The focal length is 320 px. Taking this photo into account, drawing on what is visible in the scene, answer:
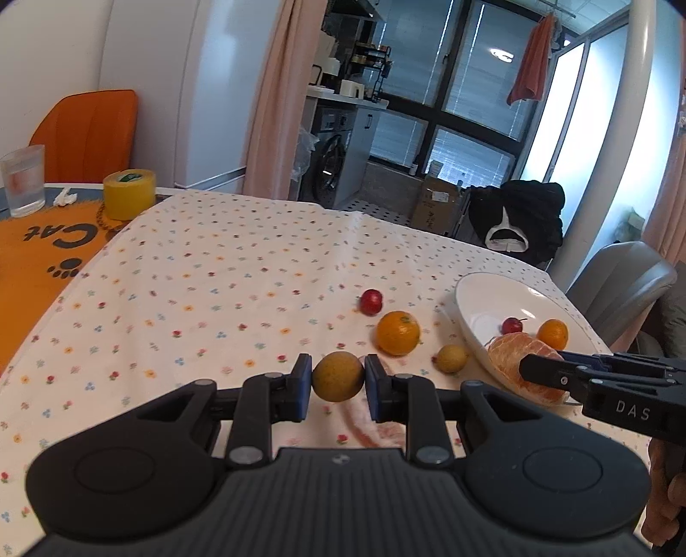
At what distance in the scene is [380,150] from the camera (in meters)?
2.733

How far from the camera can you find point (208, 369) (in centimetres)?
21.4

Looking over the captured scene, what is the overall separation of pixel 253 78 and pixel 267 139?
0.254 meters

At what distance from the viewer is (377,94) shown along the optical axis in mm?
2384

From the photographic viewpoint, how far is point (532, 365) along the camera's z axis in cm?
17.7

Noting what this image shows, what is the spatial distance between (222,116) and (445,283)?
863 mm

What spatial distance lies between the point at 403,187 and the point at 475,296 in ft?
8.334

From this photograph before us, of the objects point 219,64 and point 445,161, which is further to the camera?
point 445,161

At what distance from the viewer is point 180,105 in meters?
0.712

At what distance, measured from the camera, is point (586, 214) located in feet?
3.348

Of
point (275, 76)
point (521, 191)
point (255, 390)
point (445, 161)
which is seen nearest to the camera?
point (255, 390)

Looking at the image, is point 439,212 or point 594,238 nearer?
point 594,238

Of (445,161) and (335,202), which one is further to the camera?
(445,161)

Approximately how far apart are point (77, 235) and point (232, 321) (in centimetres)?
26.5

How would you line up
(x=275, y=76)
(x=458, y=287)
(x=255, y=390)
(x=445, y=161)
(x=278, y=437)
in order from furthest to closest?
(x=445, y=161) > (x=275, y=76) > (x=458, y=287) > (x=278, y=437) > (x=255, y=390)

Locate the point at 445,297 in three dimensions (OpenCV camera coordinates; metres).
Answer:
(0.128, 0.014, 0.373)

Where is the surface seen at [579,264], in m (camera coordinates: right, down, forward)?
(1.026, -0.096, 1.078)

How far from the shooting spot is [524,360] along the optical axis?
18.5 centimetres

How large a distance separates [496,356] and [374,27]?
3.075m

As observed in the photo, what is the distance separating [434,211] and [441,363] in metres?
2.365

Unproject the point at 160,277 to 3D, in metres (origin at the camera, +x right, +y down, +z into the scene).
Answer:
(-0.170, -0.009, 0.269)

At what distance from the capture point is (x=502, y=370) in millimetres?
208

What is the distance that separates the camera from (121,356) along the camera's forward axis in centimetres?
19.2
